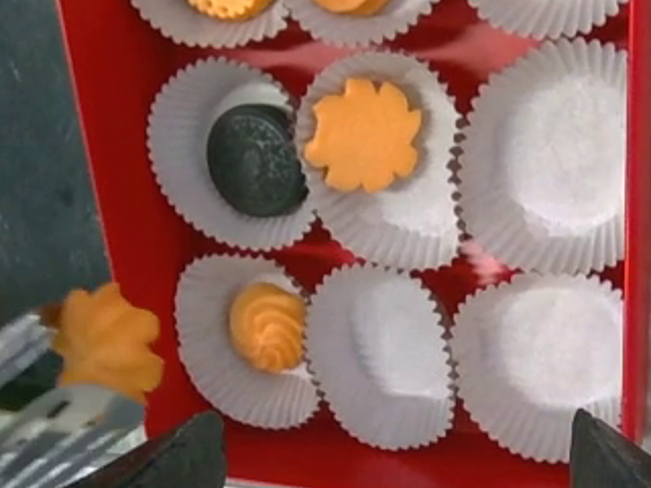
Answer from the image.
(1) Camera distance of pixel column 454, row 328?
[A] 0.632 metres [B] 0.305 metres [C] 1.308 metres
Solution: B
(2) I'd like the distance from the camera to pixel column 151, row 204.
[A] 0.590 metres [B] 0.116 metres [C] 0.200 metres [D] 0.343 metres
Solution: D
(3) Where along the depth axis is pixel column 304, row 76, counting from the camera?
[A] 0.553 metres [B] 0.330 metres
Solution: B
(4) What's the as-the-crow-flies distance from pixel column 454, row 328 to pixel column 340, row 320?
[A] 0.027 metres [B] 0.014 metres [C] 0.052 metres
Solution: C
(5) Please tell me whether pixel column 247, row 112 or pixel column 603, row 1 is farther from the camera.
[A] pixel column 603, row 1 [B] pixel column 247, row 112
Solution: B
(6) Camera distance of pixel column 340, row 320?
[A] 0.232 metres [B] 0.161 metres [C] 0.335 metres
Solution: C
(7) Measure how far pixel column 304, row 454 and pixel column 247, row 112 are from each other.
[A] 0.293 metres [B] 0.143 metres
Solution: B
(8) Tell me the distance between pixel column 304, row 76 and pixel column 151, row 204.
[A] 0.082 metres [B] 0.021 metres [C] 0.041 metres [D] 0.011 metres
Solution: A
